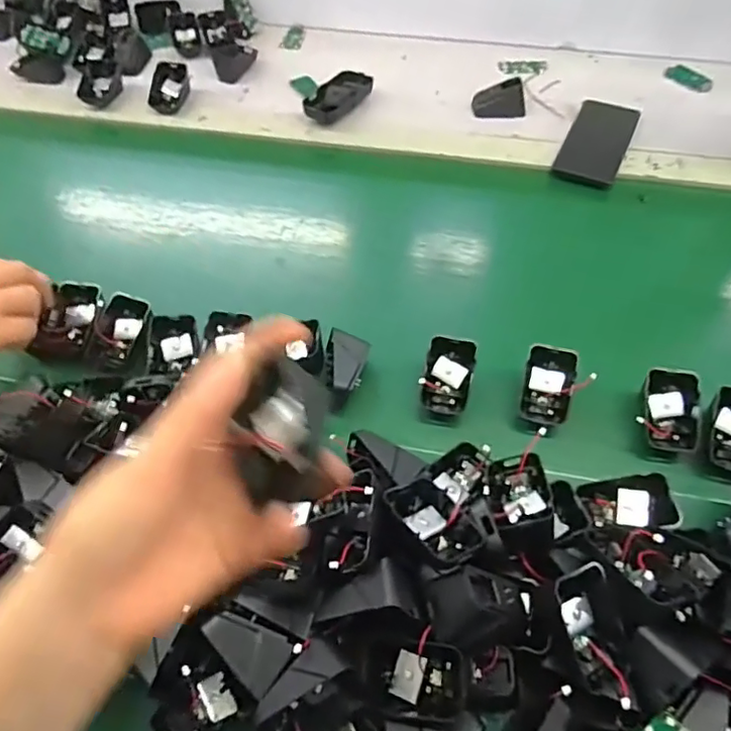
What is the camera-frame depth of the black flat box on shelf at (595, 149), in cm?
72.7
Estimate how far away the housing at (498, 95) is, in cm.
75.5
